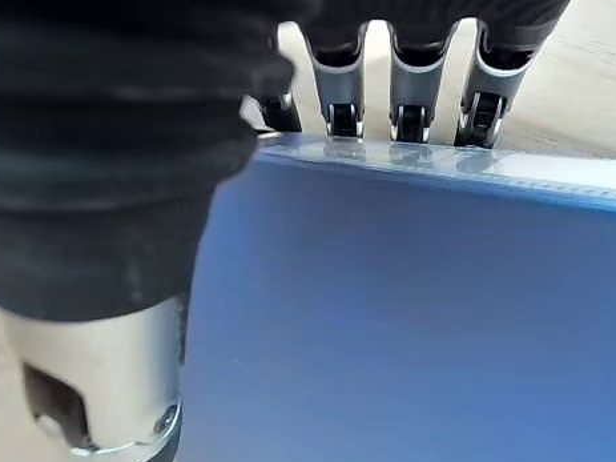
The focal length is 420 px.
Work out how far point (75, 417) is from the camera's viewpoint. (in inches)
2.9
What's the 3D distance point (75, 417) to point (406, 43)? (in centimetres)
11.1
